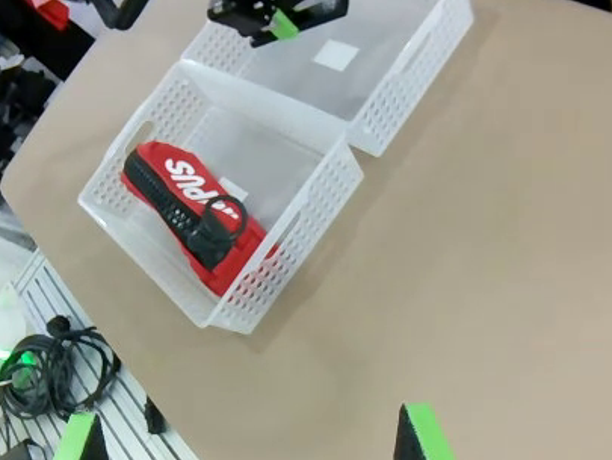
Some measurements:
depth of the pouch at pixel <198, 215>
Reply in plain English. -> The depth of the pouch at pixel <198, 215> is 47.8 cm.
What depth does the camera see pixel <191, 406> at? Reply in plain English. -> By my estimate, pixel <191, 406> is 51.9 cm from the camera.
distance camera pixel <103, 205>
Reply in plain English. -> Pixel <103, 205> sits 64.5 cm from the camera.
Answer this for the image: pixel <219, 288> closer to the camera than pixel <283, 136>? True or false? -> true
Okay, pixel <407, 380> versus pixel <322, 300>: which one's closer to the camera? Reply in plain English. -> Between pixel <407, 380> and pixel <322, 300>, the one that comes first in depth is pixel <407, 380>.
Range to pixel <538, 109>? Reply in plain English. -> The z-distance from the camera to pixel <538, 109> is 47.4 cm.
